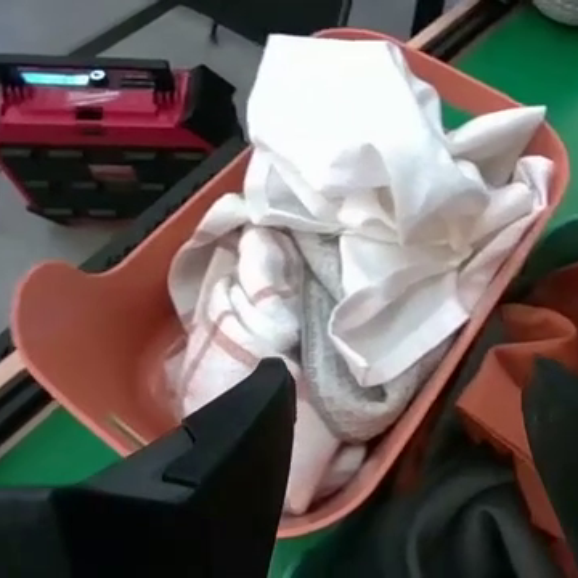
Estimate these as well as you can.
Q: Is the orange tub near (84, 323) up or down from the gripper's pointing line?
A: down
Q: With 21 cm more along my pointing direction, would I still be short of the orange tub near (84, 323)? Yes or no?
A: no
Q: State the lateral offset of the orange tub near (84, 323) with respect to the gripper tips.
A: left 0.156 m
